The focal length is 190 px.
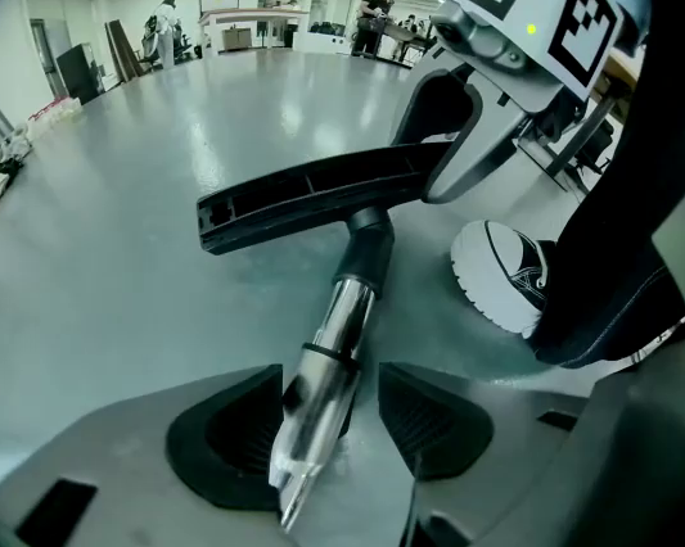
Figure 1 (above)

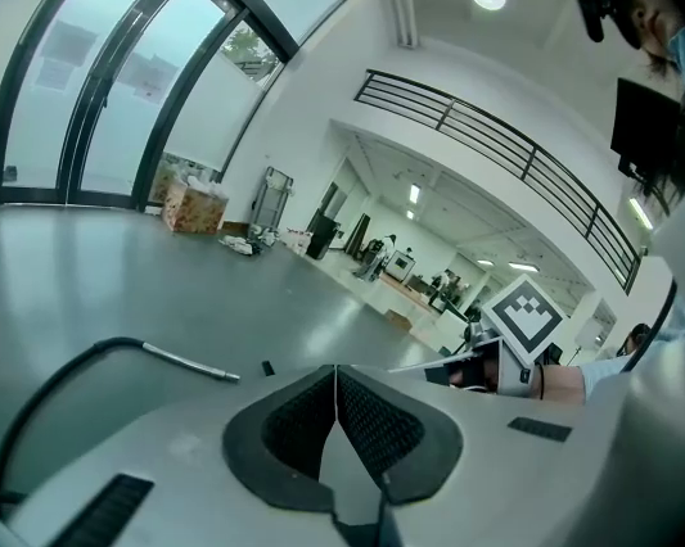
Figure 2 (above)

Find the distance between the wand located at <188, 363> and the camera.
About 0.709 m
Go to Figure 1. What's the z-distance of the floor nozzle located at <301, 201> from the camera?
About 0.136 m
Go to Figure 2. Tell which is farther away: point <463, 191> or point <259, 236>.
Point <463, 191>
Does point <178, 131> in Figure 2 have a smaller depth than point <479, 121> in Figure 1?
No
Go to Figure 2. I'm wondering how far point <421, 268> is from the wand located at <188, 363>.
About 6.860 m
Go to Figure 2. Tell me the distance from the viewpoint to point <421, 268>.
About 6.608 m
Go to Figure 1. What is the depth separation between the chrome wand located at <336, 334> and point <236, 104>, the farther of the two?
About 0.207 m
